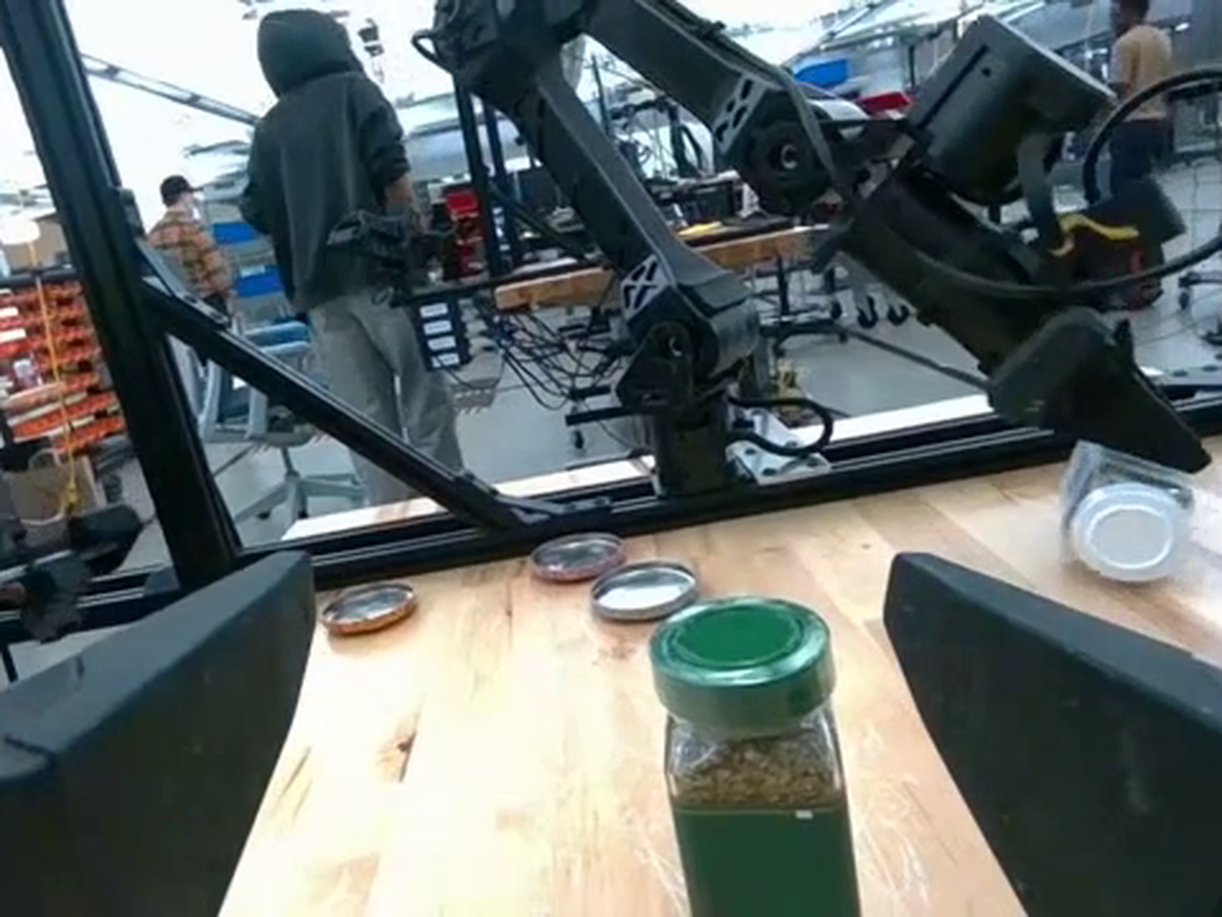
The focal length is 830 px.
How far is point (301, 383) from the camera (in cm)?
56.1
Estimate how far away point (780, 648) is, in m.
0.199
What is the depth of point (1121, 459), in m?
0.407
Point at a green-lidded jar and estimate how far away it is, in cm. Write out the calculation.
Position in the image: (742, 650)
Edges: (665, 770), (837, 751)
Apparent span = sqrt((837 - 665)**2 + (770 - 751)**2) = 173 px
Real span ~ 4.1 cm
Distance = focal length * real span / apparent span = 830 * 4.1 / 173 = 19.7 cm
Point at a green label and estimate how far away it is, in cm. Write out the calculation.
Position in the image: (770, 867)
Edges: (682, 866), (850, 860)
Apparent span = sqrt((850 - 682)**2 + (866 - 860)**2) = 168 px
Real span ~ 4.0 cm
Distance = focal length * real span / apparent span = 830 * 4.0 / 168 = 19.8 cm
